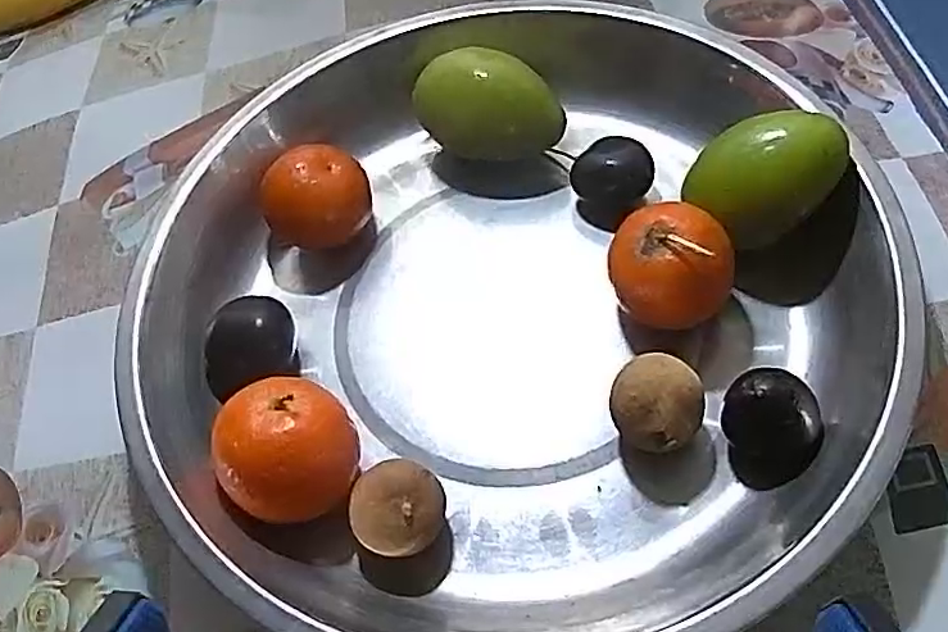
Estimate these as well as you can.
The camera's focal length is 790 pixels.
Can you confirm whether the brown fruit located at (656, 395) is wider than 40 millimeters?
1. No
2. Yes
1.
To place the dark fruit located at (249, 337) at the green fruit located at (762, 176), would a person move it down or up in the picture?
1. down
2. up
2.
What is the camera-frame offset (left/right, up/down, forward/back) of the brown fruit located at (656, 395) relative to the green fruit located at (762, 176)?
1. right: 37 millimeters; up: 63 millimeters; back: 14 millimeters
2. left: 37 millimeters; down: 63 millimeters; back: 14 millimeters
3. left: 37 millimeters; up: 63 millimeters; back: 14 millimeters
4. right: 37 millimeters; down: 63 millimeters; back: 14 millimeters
2.
